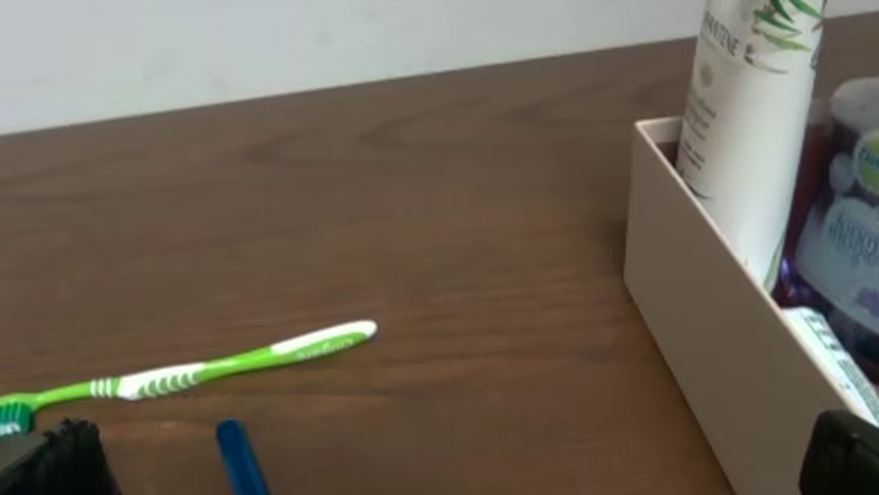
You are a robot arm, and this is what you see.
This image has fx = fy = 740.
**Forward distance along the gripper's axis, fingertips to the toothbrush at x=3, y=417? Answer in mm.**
169

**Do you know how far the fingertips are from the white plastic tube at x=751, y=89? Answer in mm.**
209

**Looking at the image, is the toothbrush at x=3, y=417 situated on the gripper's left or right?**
left

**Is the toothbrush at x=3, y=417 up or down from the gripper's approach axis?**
down

